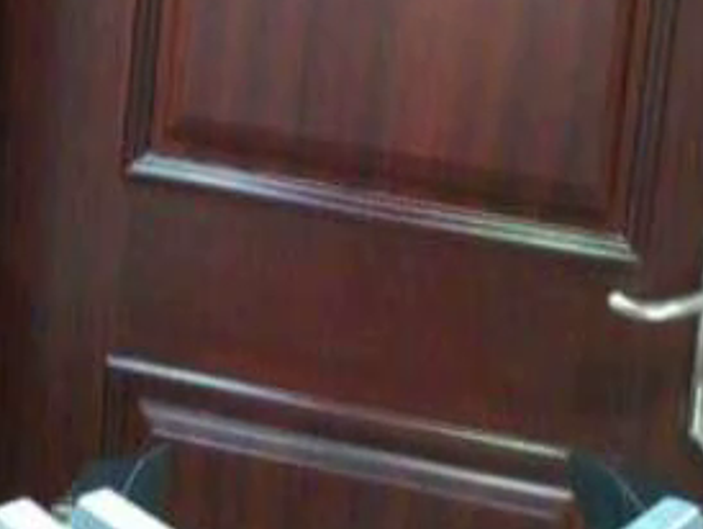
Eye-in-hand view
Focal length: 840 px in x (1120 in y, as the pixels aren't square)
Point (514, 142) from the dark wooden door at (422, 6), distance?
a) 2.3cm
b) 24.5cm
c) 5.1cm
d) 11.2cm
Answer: d
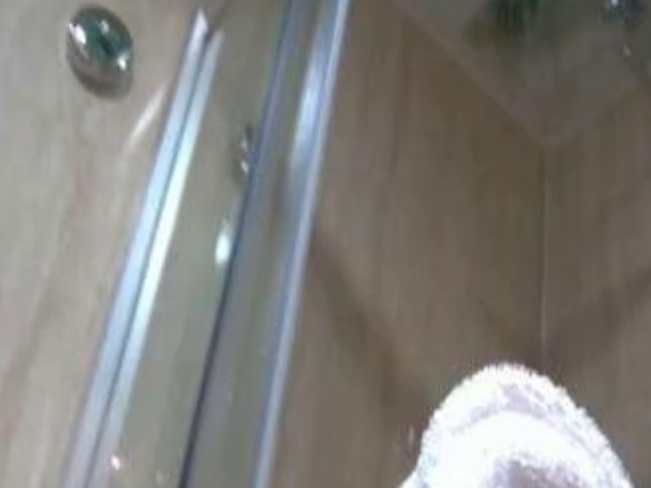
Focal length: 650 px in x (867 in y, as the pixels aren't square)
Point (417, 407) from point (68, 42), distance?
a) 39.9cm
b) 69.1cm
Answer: b
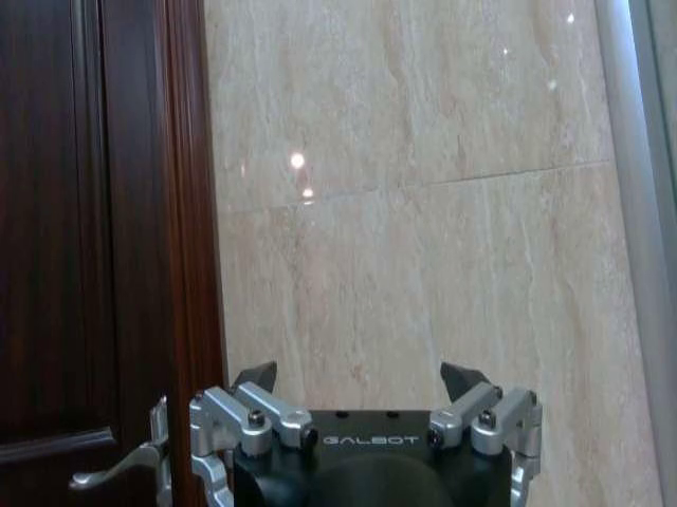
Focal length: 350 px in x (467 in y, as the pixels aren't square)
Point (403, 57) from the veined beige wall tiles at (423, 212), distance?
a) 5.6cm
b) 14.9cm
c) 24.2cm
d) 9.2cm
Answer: b
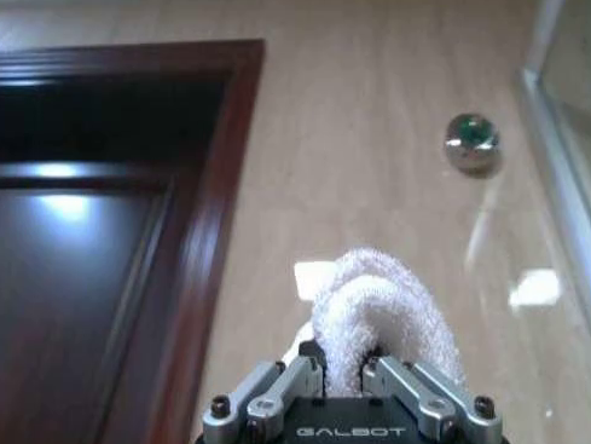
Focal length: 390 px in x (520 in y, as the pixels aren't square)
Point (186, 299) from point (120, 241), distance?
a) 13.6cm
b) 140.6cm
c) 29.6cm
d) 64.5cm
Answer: c
